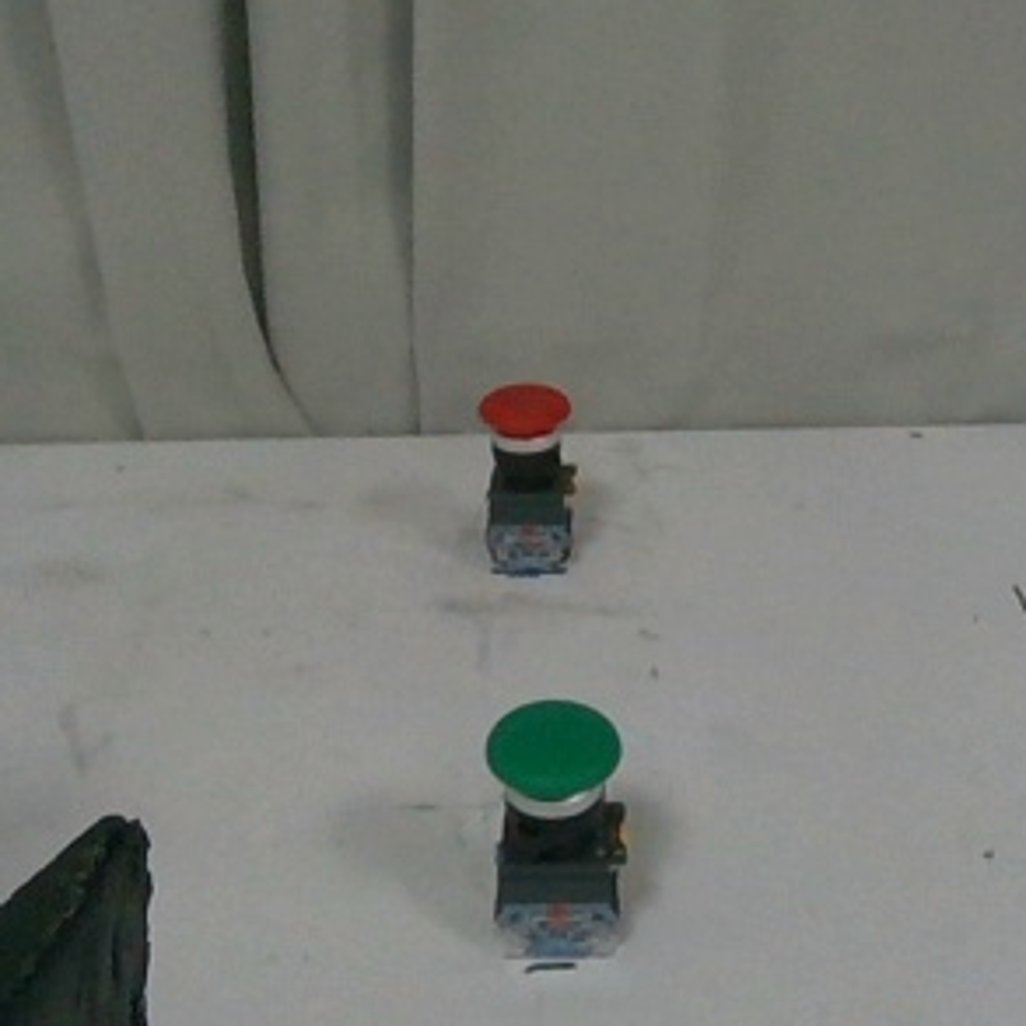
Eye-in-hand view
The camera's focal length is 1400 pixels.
<question>Of the statements the red-capped button at (527, 407) is nearer or the green-capped button at (551, 747) is nearer, regarding closeness to the lens, which one holds?
(A) the red-capped button is nearer
(B) the green-capped button is nearer</question>
<answer>(B) the green-capped button is nearer</answer>
<question>With fake shallow focus locked on the nearest part of the scene, which of the green-capped button at (551, 747) or the red-capped button at (527, 407) would look softer?
(A) the red-capped button
(B) the green-capped button</question>
<answer>(A) the red-capped button</answer>
